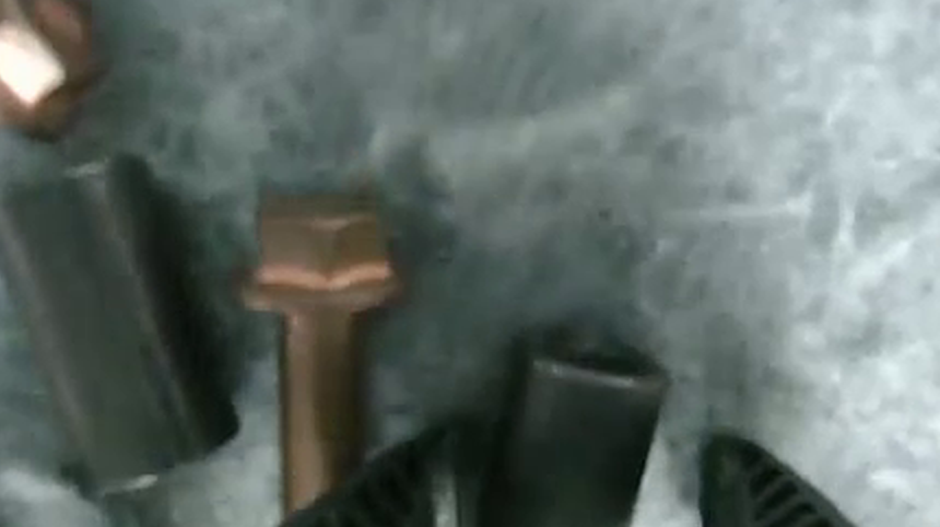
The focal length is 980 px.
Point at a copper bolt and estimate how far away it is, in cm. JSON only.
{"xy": [322, 274], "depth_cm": 10.1}
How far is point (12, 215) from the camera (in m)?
0.099
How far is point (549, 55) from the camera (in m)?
0.107
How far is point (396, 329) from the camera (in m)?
0.113
